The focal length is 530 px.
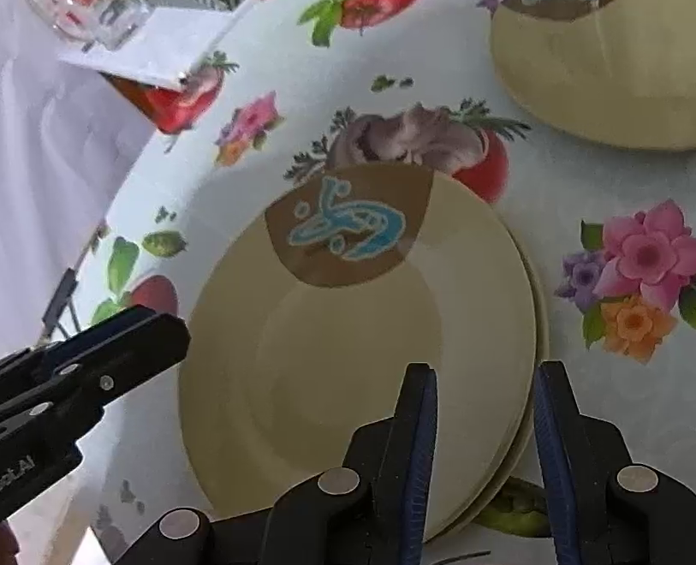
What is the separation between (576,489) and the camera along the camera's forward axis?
7.2 centimetres

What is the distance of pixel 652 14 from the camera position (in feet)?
0.586

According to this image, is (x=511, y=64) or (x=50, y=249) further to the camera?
(x=50, y=249)

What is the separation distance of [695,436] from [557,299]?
0.211 ft

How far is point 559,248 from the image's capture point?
0.171 meters

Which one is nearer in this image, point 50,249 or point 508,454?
point 508,454

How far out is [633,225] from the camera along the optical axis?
0.517 ft

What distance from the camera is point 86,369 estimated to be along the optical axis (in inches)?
6.17

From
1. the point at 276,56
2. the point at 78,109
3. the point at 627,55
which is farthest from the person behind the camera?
the point at 78,109

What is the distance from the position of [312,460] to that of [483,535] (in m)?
0.064

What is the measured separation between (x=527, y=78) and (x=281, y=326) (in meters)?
0.139

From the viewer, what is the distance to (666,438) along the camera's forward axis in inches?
5.01

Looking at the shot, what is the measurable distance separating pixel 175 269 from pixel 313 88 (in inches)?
5.11

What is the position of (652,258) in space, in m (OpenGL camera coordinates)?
(0.098, 0.007, -0.150)

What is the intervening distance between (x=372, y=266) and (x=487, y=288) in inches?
1.94

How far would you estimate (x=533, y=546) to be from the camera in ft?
0.450

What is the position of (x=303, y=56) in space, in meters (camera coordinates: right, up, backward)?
(-0.034, 0.142, -0.316)

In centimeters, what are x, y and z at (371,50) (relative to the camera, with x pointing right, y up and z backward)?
(0.9, 13.0, -27.9)

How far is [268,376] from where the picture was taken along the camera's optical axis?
205 millimetres

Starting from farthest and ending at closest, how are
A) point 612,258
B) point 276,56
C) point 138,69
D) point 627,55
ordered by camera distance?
point 138,69, point 276,56, point 627,55, point 612,258

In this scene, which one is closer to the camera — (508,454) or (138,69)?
(508,454)

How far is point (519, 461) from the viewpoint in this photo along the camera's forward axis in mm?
150

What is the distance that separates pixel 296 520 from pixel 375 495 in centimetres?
1.4
